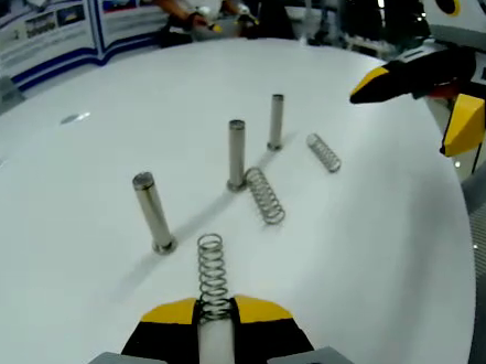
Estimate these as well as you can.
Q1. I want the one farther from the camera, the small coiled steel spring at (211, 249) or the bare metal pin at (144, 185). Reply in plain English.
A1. Between the small coiled steel spring at (211, 249) and the bare metal pin at (144, 185), the object deeper in the scene is the small coiled steel spring.

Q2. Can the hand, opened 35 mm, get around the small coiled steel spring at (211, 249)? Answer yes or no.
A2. Yes

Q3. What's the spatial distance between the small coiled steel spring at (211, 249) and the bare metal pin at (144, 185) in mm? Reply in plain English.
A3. As the crow flies, the small coiled steel spring at (211, 249) to the bare metal pin at (144, 185) is 62 mm.

